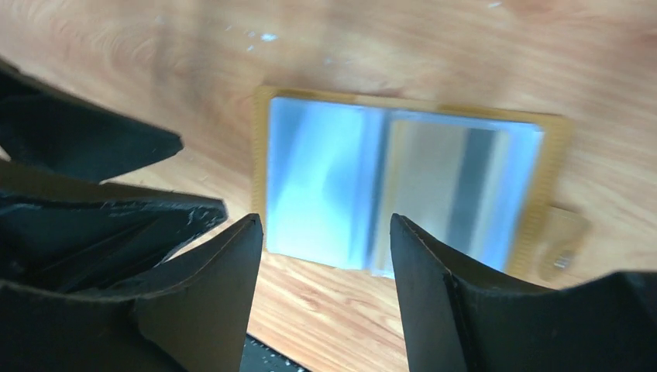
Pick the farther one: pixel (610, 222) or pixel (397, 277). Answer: The farther one is pixel (610, 222).
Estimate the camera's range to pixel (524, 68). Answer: 15.0 cm or so.
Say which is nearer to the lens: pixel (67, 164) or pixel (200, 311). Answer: It looks like pixel (200, 311) is nearer.
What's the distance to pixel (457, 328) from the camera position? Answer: 7.0 cm, roughly.
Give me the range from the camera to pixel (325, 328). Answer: It's roughly 23.2 cm from the lens.
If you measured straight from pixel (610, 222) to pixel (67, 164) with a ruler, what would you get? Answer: It comes to 27.2 cm.
